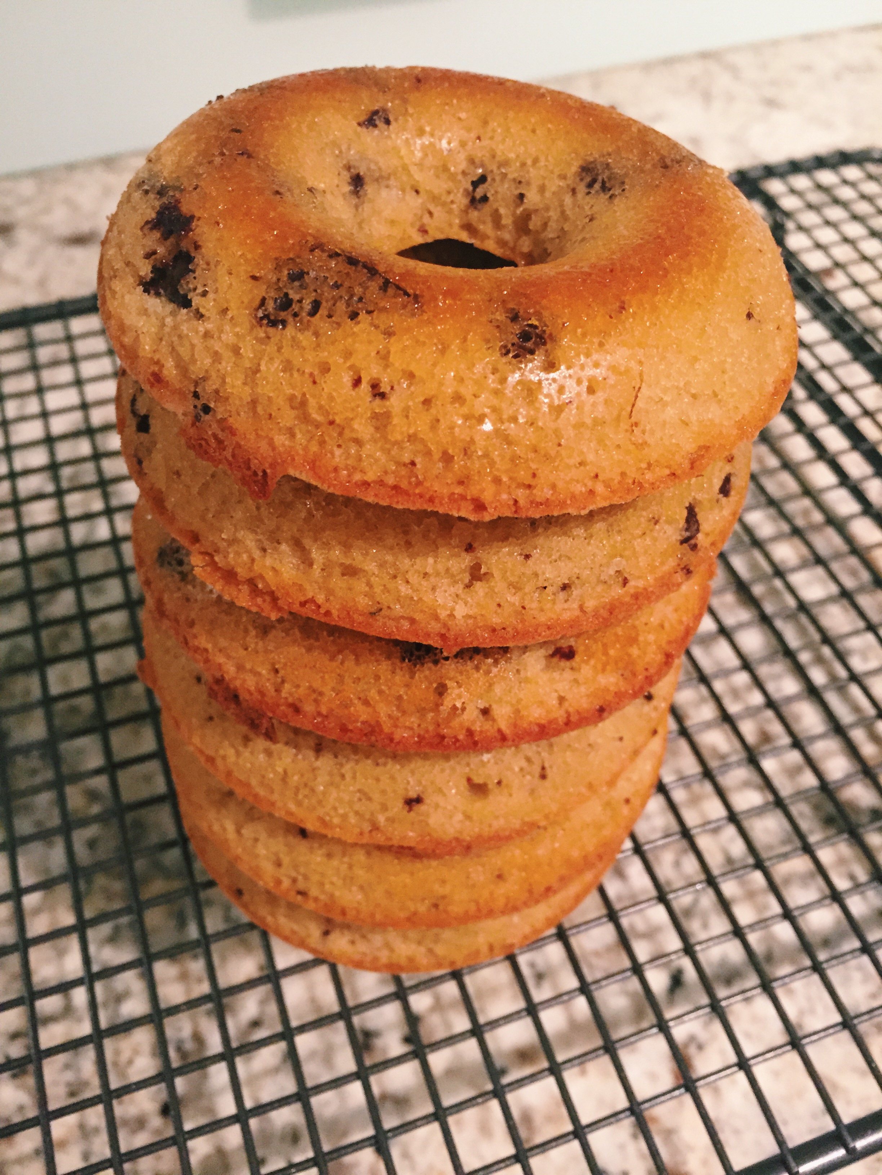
[INFO] length (the top doughnut near x=447, y=341): 85 millimeters
[INFO] the top doughnut near x=447, y=341 depth value: 151 millimeters
